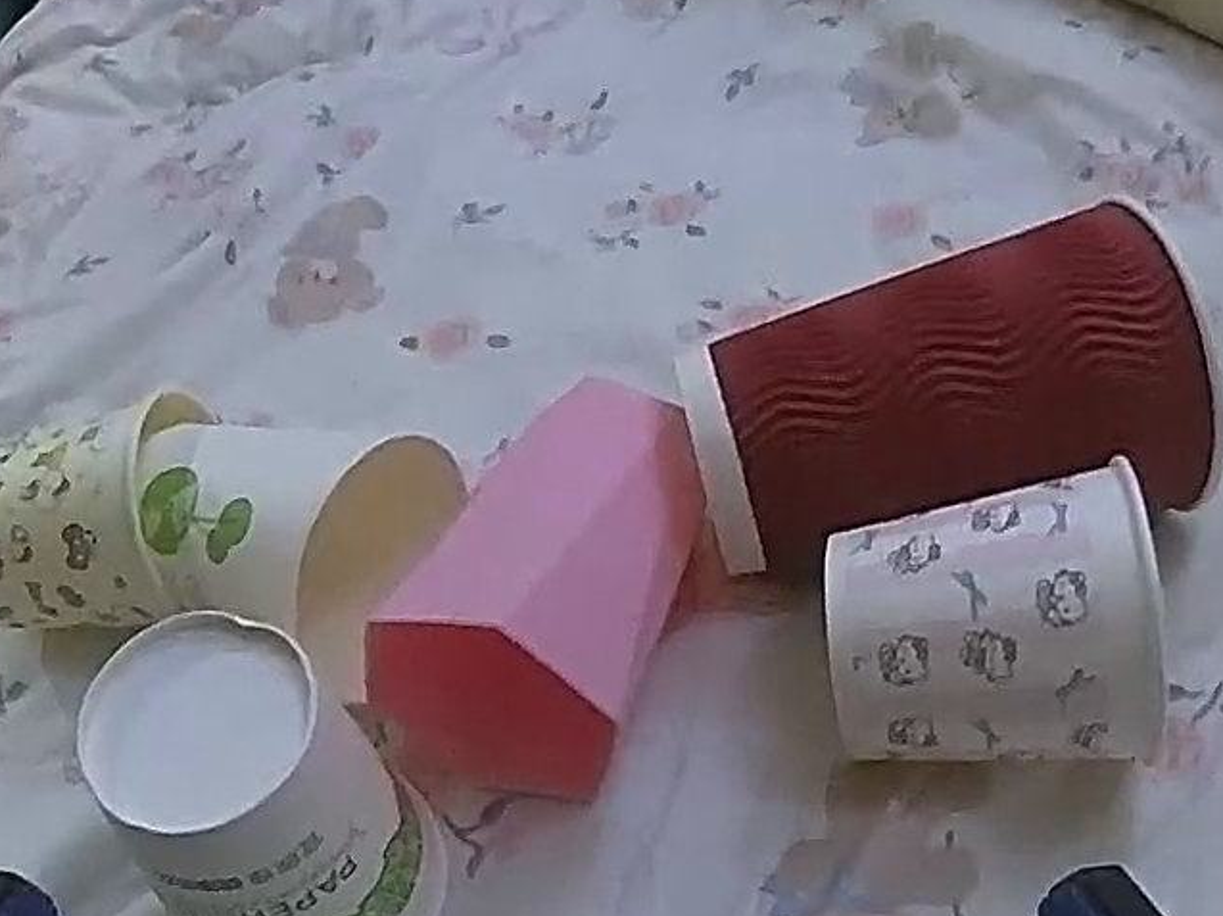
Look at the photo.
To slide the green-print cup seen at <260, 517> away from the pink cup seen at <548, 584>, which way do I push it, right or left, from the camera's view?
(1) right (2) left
2
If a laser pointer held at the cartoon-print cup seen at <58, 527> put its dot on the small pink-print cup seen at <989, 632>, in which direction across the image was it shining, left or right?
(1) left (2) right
2
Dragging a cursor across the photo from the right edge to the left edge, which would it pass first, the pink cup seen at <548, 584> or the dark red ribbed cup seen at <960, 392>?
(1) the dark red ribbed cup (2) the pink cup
1
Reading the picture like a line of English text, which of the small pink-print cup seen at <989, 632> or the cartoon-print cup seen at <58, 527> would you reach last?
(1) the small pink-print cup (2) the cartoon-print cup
1
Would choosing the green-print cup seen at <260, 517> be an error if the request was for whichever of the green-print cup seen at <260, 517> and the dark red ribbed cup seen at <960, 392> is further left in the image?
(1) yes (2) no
2
